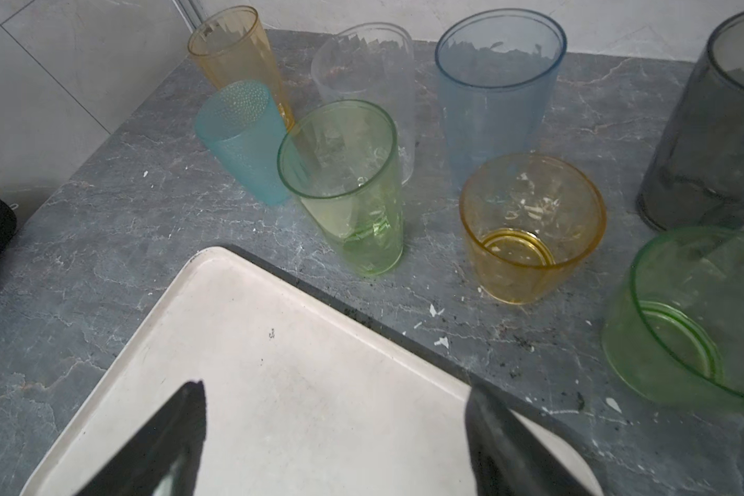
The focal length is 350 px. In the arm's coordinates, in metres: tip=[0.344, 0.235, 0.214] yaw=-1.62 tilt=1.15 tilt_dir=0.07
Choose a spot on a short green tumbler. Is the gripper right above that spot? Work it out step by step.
Short green tumbler: at (730, 328)
Spot straight below the gripper: (411, 458)
Error right in the picture ≈ 0.212 m
Error up in the picture ≈ 0.062 m
Picture right, in the arm's axes = (cos(yaw), sin(yaw)) = (cos(-1.62), sin(-1.62)) = (-0.049, -0.999)
Picture up, in the arm's axes = (-sin(yaw), cos(yaw)) = (0.999, -0.049)
Move = error right × picture right + error up × picture up = 0.212 × (-0.049, -0.999) + 0.062 × (0.999, -0.049) = (0.052, -0.215) m
Goal = tip + move = (0.344, 0.235) + (0.052, -0.215) = (0.396, 0.020) m
Distance to move = √(0.052² + (-0.215)²) = 0.221 m
Lined up (within 0.02 m)? 0.221 ≥ 0.02, so no
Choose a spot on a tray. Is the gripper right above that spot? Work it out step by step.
Tray: at (337, 417)
Spot straight below the gripper: (411, 458)
Error right in the picture ≈ -0.054 m
Error up in the picture ≈ 0.024 m
Picture right, in the arm's axes = (cos(yaw), sin(yaw)) = (cos(-1.62), sin(-1.62)) = (-0.049, -0.999)
Picture up, in the arm's axes = (-sin(yaw), cos(yaw)) = (0.999, -0.049)
Move = error right × picture right + error up × picture up = -0.054 × (-0.049, -0.999) + 0.024 × (0.999, -0.049) = (0.027, 0.053) m
Goal = tip + move = (0.344, 0.235) + (0.027, 0.053) = (0.371, 0.288) m
Distance to move = √(0.027² + 0.053²) = 0.059 m
Lined up (within 0.02 m)? 0.059 ≥ 0.02, so no
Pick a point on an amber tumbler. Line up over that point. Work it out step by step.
Amber tumbler: at (239, 49)
Spot straight below the gripper: (411, 458)
Error right in the picture ≈ -0.123 m
Error up in the picture ≈ 0.310 m
Picture right, in the arm's axes = (cos(yaw), sin(yaw)) = (cos(-1.62), sin(-1.62)) = (-0.049, -0.999)
Picture up, in the arm's axes = (-sin(yaw), cos(yaw)) = (0.999, -0.049)
Move = error right × picture right + error up × picture up = -0.123 × (-0.049, -0.999) + 0.310 × (0.999, -0.049) = (0.316, 0.108) m
Goal = tip + move = (0.344, 0.235) + (0.316, 0.108) = (0.660, 0.343) m
Distance to move = √(0.316² + 0.108²) = 0.334 m
Already lined up (within 0.02 m)? 0.334 ≥ 0.02, so no
